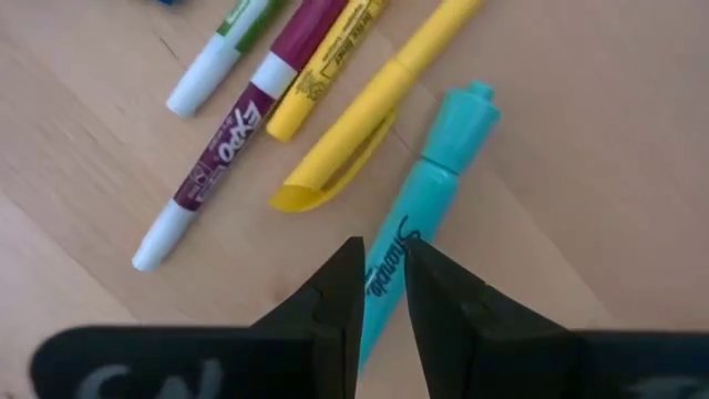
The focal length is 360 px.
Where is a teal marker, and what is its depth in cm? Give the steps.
Pixel: (469, 115)
Edge pixels: (391, 208), (435, 232)
Span in pixels = √((435 - 391)² + (232 - 208)²) = 50 px
Real span ≈ 1.6 cm
Distance from the camera = focal length · real span / span in pixels = 360 · 1.6 / 50 = 11.5 cm
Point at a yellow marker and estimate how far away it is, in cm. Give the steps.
Pixel: (316, 181)
Edge pixels: (363, 91), (395, 118)
Span in pixels = √((395 - 363)² + (118 - 91)²) = 42 px
Real span ≈ 1.4 cm
Distance from the camera = focal length · real span / span in pixels = 360 · 1.4 / 42 = 12.0 cm
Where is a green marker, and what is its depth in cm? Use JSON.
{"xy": [233, 31], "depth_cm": 11.4}
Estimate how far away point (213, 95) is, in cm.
12.4
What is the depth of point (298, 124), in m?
0.122
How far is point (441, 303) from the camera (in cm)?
7.8
